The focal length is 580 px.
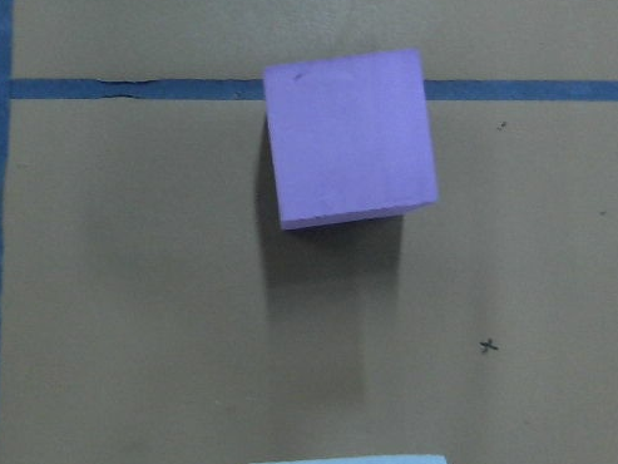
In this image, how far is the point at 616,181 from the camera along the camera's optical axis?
0.944 feet

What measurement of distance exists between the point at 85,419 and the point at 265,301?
0.100 meters

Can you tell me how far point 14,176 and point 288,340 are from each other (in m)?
0.152

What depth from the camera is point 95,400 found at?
0.877 ft

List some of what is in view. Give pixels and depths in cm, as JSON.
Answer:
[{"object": "purple block", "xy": [350, 139], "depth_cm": 22.0}]

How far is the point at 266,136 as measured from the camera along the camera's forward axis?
0.278 m

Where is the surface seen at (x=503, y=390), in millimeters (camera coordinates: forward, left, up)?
(279, -92, -76)

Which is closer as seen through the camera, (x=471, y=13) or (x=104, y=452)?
(x=104, y=452)

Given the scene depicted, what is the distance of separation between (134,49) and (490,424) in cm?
24.7

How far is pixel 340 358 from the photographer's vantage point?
275 mm

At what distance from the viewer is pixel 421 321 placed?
278 millimetres

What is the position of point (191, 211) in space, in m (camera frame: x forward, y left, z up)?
(0.274, 0.056, 0.010)

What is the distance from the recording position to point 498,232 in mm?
283

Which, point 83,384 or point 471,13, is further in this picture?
point 471,13

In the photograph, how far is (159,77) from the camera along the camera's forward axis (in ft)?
0.908

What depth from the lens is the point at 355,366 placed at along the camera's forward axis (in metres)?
0.275

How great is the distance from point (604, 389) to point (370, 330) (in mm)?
116
